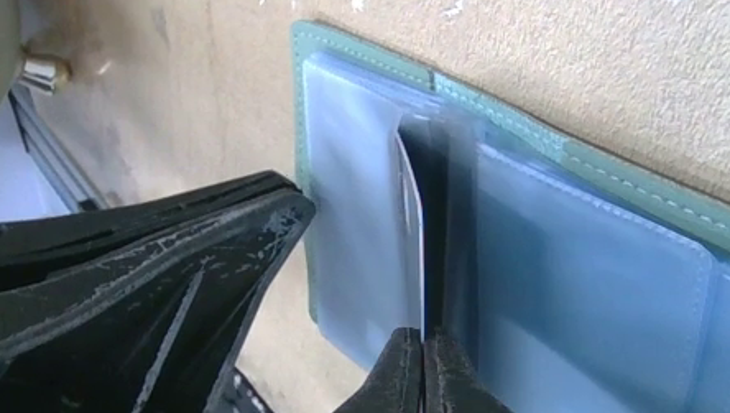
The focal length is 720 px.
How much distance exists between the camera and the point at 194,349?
0.206 m

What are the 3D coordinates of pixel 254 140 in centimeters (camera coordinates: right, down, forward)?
(-4.0, -2.3, 26.8)

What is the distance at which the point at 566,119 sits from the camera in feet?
0.449

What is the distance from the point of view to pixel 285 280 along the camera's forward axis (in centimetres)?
28.8

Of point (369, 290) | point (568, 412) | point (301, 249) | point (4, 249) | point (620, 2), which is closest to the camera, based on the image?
point (620, 2)

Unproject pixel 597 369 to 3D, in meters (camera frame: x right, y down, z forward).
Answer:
(0.047, 0.033, 0.138)

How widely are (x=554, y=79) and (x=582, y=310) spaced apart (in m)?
0.045

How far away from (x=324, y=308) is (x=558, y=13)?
0.431 ft

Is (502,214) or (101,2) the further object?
(101,2)

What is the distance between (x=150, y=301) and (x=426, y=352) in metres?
0.092

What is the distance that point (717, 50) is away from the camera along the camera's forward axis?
0.106m

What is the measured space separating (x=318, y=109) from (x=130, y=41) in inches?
7.07

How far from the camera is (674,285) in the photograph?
11.7 cm

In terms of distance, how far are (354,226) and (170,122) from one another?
0.559 feet

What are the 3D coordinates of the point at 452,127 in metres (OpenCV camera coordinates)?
(0.020, -0.017, 0.159)

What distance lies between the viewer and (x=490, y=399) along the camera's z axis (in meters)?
0.099

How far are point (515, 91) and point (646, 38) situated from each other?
3.4 cm

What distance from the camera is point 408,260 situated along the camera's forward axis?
0.596 ft

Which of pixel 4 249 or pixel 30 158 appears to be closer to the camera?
pixel 4 249

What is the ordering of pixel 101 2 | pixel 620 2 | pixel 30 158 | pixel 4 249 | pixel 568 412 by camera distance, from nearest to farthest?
pixel 620 2
pixel 568 412
pixel 4 249
pixel 101 2
pixel 30 158

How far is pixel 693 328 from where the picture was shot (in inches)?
4.59

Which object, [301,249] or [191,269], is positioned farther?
[301,249]

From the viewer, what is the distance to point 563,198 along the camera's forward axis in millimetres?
134
